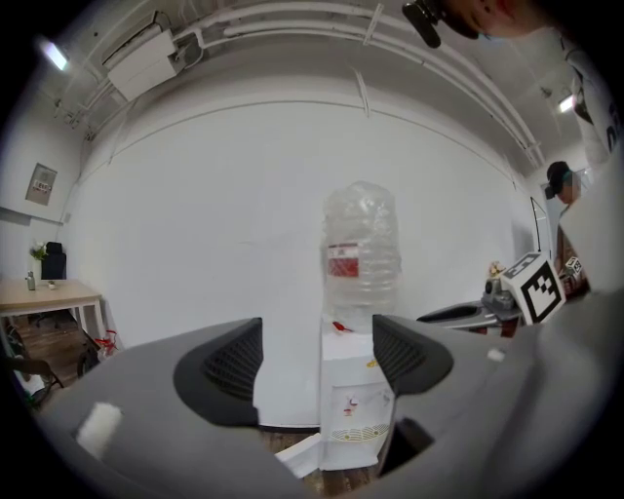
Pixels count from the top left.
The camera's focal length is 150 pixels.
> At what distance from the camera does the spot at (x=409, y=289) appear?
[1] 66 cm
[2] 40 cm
1
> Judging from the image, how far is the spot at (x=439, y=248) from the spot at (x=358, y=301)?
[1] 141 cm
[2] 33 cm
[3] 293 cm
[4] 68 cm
4
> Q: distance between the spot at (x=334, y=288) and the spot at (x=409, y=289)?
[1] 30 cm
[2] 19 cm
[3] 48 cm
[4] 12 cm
3
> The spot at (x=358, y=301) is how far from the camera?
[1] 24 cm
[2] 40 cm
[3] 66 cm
2
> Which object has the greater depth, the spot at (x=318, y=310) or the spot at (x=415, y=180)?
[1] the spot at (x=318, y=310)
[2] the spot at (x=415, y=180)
2
